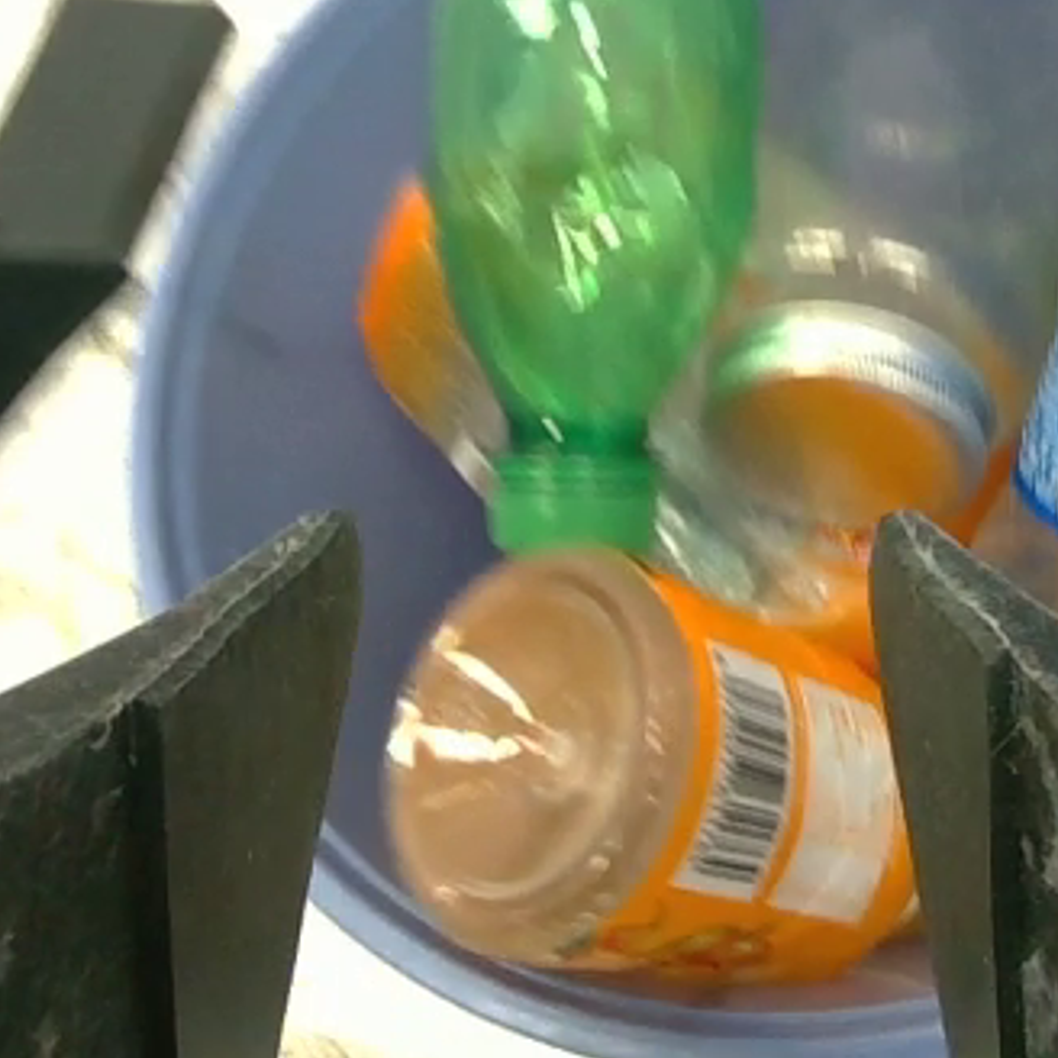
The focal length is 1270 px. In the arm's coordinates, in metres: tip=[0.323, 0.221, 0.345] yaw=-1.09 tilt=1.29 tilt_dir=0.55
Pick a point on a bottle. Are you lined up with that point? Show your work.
Bottle: at (637, 778)
Going straight down, the gripper lands at: (694, 620)
Error right in the picture ≈ -0.006 m
Error up in the picture ≈ -0.023 m
Picture right, in the arm's axes = (cos(yaw), sin(yaw)) = (cos(-1.09), sin(-1.09)) = (0.462, -0.887)
Picture up, in the arm's axes = (-sin(yaw), cos(yaw)) = (0.887, 0.462)
Move = error right × picture right + error up × picture up = -0.006 × (0.462, -0.887) + (-0.023) × (0.887, 0.462) = (-0.023, -0.005) m
Target = tip + move = (0.323, 0.221) + (-0.023, -0.005) = (0.300, 0.216) m
Distance to move = √((-0.023)² + (-0.005)²) = 0.024 m
Lined up (within 0.02 m)? 0.024 ≥ 0.02, so no
